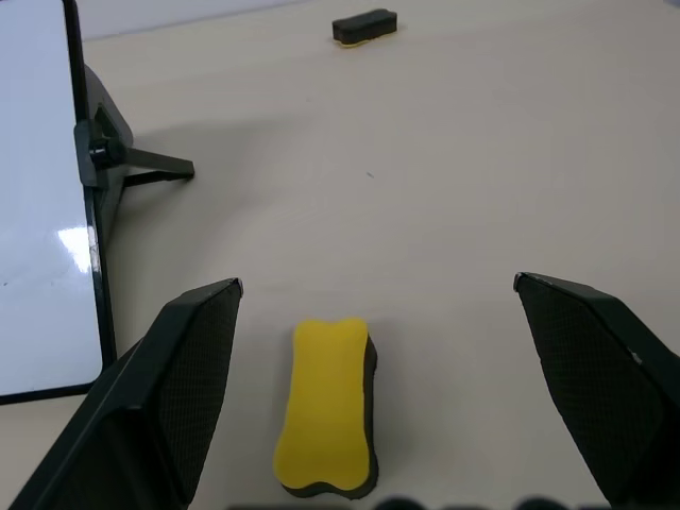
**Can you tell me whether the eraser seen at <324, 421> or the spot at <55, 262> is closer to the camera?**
Weighing the eraser seen at <324, 421> against the spot at <55, 262> for camera distance, the nearer is the eraser seen at <324, 421>.

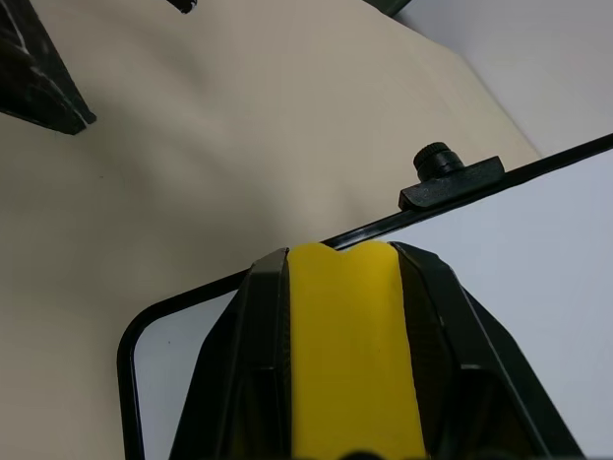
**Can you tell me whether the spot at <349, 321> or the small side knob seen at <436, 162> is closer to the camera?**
Weighing the spot at <349, 321> against the small side knob seen at <436, 162> for camera distance, the nearer is the spot at <349, 321>.

